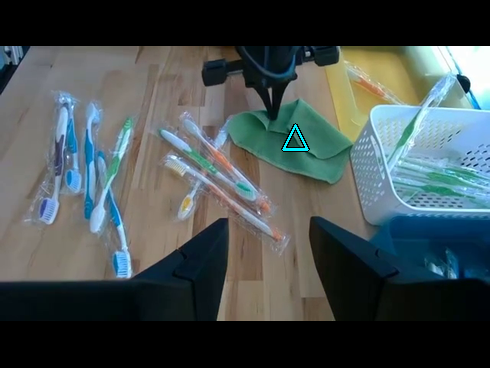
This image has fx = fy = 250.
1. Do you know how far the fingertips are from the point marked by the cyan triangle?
~291 millimeters
